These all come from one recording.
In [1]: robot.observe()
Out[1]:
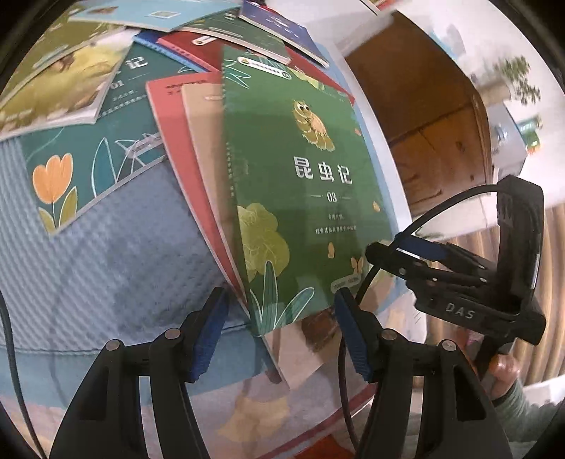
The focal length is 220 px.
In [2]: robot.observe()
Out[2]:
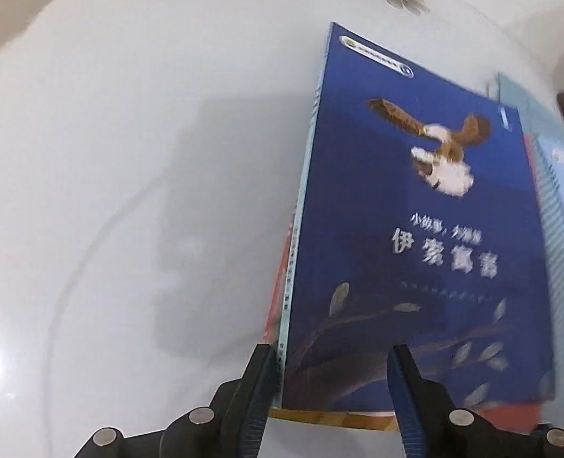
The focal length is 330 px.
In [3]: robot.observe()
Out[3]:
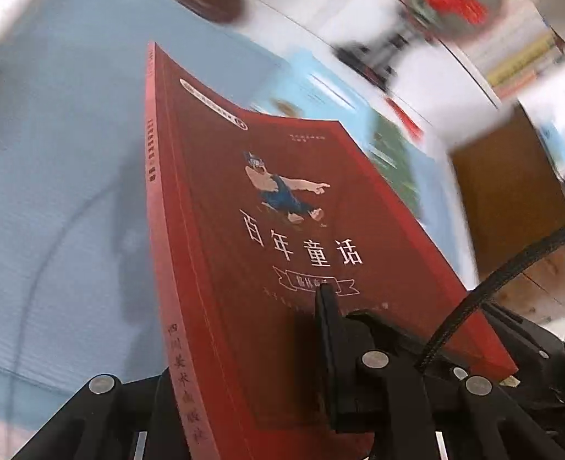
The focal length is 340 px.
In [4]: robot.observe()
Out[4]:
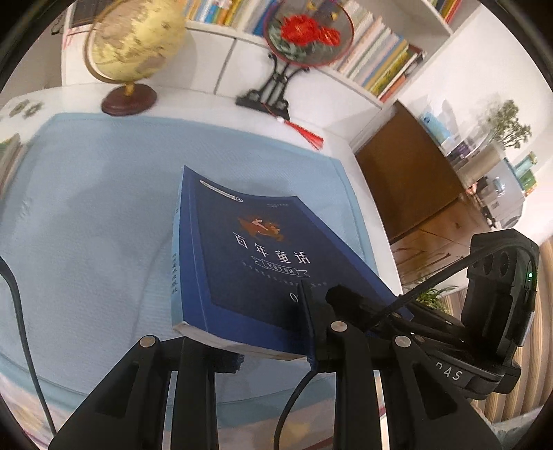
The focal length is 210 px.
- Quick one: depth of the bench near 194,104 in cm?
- 40.6cm
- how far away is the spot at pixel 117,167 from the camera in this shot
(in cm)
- 25.3cm
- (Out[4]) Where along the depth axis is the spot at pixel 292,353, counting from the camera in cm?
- 8.7cm
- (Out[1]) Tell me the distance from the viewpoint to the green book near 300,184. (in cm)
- 13.9cm
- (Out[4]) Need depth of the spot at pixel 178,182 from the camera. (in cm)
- 29.1cm
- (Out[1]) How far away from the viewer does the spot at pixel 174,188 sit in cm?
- 10.8cm
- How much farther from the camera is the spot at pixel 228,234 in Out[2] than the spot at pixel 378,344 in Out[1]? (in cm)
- 7.5cm
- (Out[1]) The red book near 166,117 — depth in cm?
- 10.4cm
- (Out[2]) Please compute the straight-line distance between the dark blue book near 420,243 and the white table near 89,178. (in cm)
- 15.6cm
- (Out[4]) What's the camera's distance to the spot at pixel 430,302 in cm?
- 127.1cm
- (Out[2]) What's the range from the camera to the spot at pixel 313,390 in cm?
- 11.2cm
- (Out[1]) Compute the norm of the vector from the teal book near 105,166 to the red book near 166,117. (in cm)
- 4.6cm
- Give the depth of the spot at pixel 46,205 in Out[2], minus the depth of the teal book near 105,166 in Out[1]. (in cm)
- 4.2cm
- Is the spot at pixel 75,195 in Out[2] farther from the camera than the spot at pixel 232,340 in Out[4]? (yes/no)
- Yes
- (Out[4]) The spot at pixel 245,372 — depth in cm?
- 21.1cm
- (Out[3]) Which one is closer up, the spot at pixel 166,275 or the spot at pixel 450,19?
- The spot at pixel 166,275
